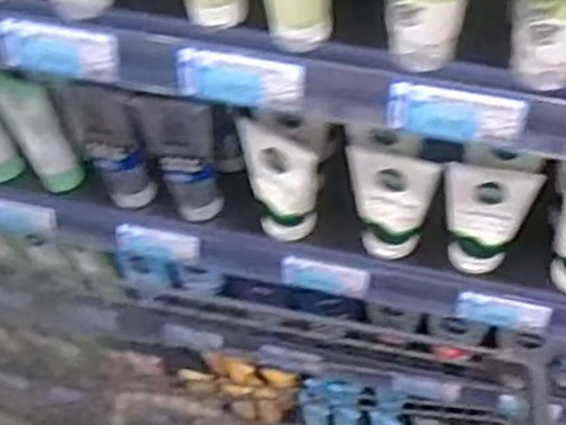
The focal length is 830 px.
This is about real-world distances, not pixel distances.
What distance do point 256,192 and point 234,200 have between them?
8.5 cm

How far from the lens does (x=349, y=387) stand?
1.212 m

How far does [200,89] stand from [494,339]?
0.499m

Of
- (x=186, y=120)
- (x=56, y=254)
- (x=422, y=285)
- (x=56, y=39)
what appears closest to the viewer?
(x=56, y=39)

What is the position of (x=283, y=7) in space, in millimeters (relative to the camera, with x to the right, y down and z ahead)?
(0, -125, 513)

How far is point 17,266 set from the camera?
1109 mm

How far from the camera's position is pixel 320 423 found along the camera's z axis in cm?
127.2

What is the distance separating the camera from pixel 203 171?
0.759 metres

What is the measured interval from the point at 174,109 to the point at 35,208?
25.8 centimetres

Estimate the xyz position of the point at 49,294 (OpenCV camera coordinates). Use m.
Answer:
(-0.321, 0.114, 1.151)

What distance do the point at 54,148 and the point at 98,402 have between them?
405 millimetres

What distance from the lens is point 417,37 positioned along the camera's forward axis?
1.637ft

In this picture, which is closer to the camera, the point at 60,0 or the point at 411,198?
the point at 60,0

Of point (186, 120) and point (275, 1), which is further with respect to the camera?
point (186, 120)

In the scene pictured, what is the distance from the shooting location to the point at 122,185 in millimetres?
817

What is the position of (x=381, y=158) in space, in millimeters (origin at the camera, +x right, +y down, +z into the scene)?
(83, -45, 700)

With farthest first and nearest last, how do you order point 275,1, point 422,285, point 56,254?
1. point 56,254
2. point 422,285
3. point 275,1

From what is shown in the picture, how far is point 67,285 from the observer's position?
1069 millimetres

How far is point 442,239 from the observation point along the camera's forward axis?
773 mm

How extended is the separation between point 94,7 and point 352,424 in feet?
2.731

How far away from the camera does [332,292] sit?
0.806 meters

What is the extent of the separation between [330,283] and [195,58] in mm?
314

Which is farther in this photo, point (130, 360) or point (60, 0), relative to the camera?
point (130, 360)
